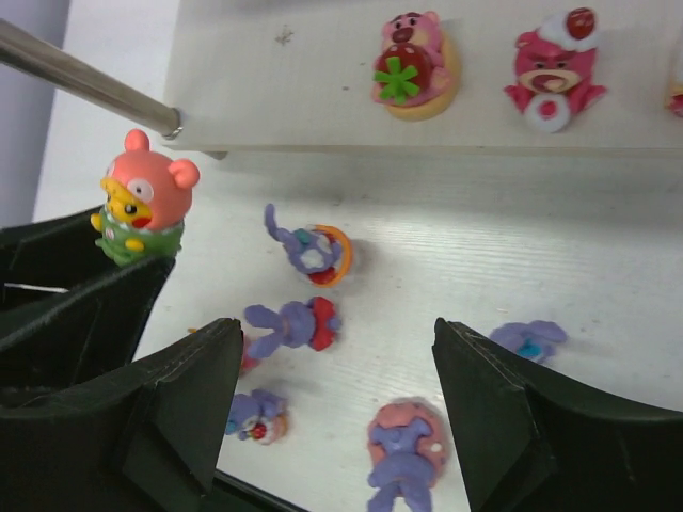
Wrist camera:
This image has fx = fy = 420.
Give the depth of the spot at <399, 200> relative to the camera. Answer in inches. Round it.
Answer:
14 in
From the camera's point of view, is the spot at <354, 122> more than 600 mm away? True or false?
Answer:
False
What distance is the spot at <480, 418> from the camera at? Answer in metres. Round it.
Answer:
0.10 m
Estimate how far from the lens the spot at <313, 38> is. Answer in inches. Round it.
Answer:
13 in
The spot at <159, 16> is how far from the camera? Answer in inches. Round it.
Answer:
20 in
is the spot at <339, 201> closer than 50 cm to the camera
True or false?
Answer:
True
